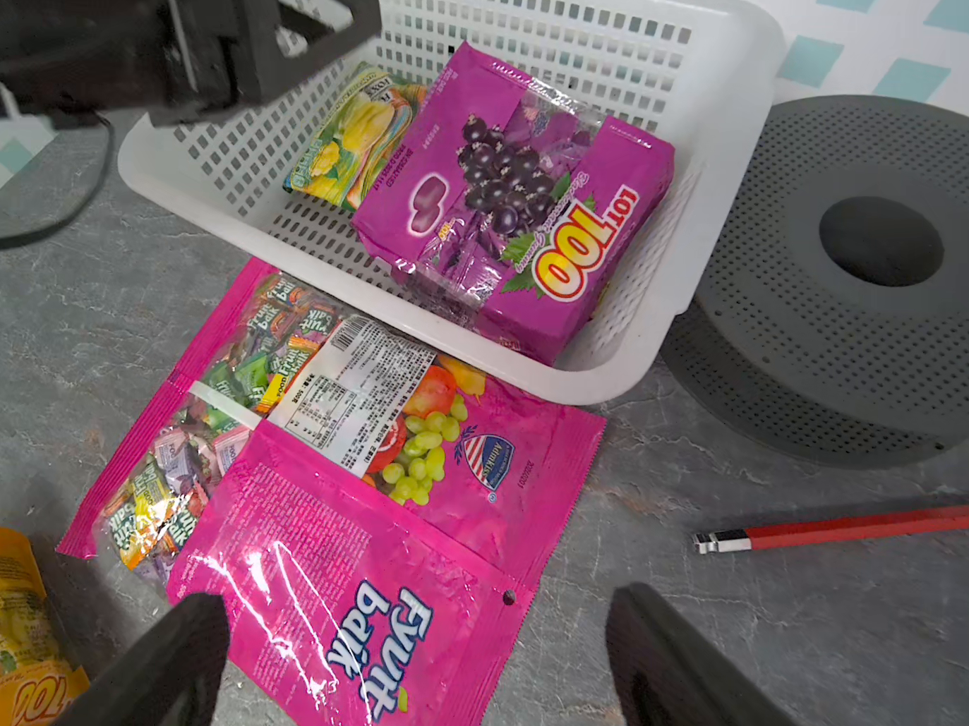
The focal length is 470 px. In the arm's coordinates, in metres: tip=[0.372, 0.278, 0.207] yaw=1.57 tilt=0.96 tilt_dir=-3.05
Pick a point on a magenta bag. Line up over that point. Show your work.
Magenta bag: pixel (357, 504)
Spot straight below the gripper: (465, 630)
Offset right in the picture ≈ -0.057 m
Offset up in the picture ≈ 0.059 m
Picture right, in the arm's axes = (cos(yaw), sin(yaw)) = (cos(1.57), sin(1.57)) = (0.001, 1.000)
Picture up, in the arm's axes = (-sin(yaw), cos(yaw)) = (-1.000, 0.001)
Move = offset right · picture right + offset up · picture up = -0.057 · (0.001, 1.000) + 0.059 · (-1.000, 0.001) = (-0.059, -0.057) m
Target = tip + move = (0.372, 0.278) + (-0.059, -0.057) = (0.313, 0.221) m
Length of the move = √((-0.059)² + (-0.057)²) = 0.082 m
Lined up already (within 0.02 m)? 0.082 ≥ 0.02, so no
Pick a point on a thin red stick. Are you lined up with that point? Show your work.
Thin red stick: pixel (849, 526)
Spot straight below the gripper: (465, 630)
Offset right in the picture ≈ 0.206 m
Offset up in the picture ≈ 0.047 m
Picture right, in the arm's axes = (cos(yaw), sin(yaw)) = (cos(1.57), sin(1.57)) = (0.001, 1.000)
Picture up, in the arm's axes = (-sin(yaw), cos(yaw)) = (-1.000, 0.001)
Move = offset right · picture right + offset up · picture up = 0.206 · (0.001, 1.000) + 0.047 · (-1.000, 0.001) = (-0.047, 0.206) m
Target = tip + move = (0.372, 0.278) + (-0.047, 0.206) = (0.325, 0.484) m
Length of the move = √((-0.047)² + 0.206²) = 0.211 m
Lined up (within 0.02 m)? 0.211 ≥ 0.02, so no
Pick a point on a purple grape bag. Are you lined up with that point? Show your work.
Purple grape bag: pixel (511, 196)
Spot straight below the gripper: (465, 630)
Offset right in the picture ≈ 0.041 m
Offset up in the picture ≈ 0.214 m
Picture right, in the arm's axes = (cos(yaw), sin(yaw)) = (cos(1.57), sin(1.57)) = (0.001, 1.000)
Picture up, in the arm's axes = (-sin(yaw), cos(yaw)) = (-1.000, 0.001)
Move = offset right · picture right + offset up · picture up = 0.041 · (0.001, 1.000) + 0.214 · (-1.000, 0.001) = (-0.214, 0.041) m
Target = tip + move = (0.372, 0.278) + (-0.214, 0.041) = (0.158, 0.319) m
Length of the move = √((-0.214)² + 0.041²) = 0.218 m
Lined up (within 0.02 m)? 0.218 ≥ 0.02, so no
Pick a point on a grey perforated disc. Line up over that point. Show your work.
Grey perforated disc: pixel (877, 256)
Spot straight below the gripper: (465, 630)
Offset right in the picture ≈ 0.251 m
Offset up in the picture ≈ 0.182 m
Picture right, in the arm's axes = (cos(yaw), sin(yaw)) = (cos(1.57), sin(1.57)) = (0.001, 1.000)
Picture up, in the arm's axes = (-sin(yaw), cos(yaw)) = (-1.000, 0.001)
Move = offset right · picture right + offset up · picture up = 0.251 · (0.001, 1.000) + 0.182 · (-1.000, 0.001) = (-0.182, 0.251) m
Target = tip + move = (0.372, 0.278) + (-0.182, 0.251) = (0.190, 0.529) m
Length of the move = √((-0.182)² + 0.251²) = 0.310 m
Lined up already (within 0.02 m)? 0.310 ≥ 0.02, so no
